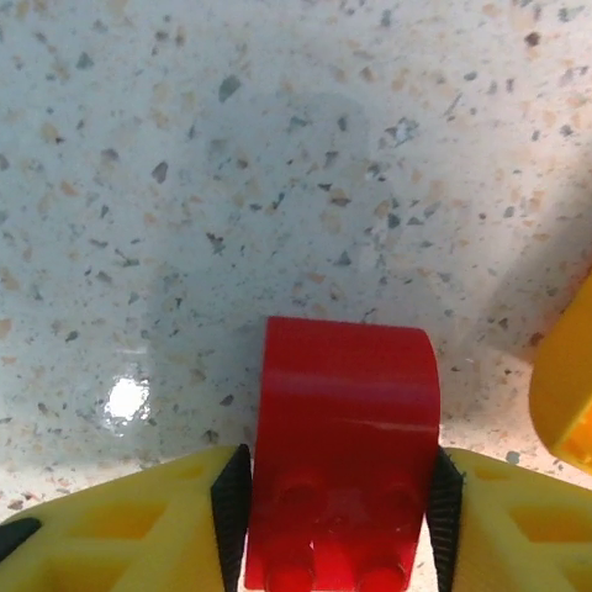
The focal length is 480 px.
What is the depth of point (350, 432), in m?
0.08
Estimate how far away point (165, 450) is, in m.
0.10
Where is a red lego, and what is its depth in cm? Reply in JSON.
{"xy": [341, 480], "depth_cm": 8.2}
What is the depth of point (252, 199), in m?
0.09
